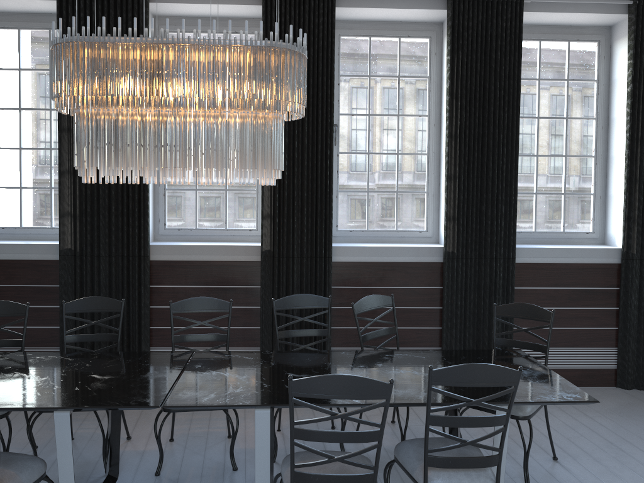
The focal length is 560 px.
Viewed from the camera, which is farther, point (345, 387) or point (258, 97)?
point (258, 97)

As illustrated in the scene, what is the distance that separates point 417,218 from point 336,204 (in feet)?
2.49

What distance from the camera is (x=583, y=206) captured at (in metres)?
5.14

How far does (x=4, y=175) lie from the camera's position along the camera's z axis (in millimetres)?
4926

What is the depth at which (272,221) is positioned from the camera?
15.1 feet

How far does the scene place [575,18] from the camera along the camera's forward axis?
15.9ft

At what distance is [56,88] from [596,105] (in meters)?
4.50

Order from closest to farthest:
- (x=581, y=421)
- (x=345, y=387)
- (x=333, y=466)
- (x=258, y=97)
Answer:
(x=345, y=387), (x=333, y=466), (x=258, y=97), (x=581, y=421)

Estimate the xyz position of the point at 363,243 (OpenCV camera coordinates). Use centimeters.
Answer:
(37, 22, 504)

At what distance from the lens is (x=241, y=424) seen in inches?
157

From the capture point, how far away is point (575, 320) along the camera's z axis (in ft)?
15.8

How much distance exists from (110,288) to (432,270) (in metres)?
2.69

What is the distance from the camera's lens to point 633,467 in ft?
11.1

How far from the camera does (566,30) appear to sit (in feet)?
16.6

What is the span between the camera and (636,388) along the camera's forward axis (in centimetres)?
480

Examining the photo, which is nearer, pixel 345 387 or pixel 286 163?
pixel 345 387

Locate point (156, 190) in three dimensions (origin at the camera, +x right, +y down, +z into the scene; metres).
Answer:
(-1.47, -0.26, 4.96)

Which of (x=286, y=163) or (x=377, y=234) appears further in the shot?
(x=377, y=234)

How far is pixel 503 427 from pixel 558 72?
12.3 feet

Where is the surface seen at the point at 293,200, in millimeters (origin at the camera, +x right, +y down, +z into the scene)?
(-237, -156, 4620)

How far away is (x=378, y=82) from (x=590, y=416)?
10.5 ft

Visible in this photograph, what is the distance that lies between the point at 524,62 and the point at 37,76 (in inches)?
171

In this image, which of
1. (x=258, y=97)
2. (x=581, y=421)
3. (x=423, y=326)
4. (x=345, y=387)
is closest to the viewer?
(x=345, y=387)
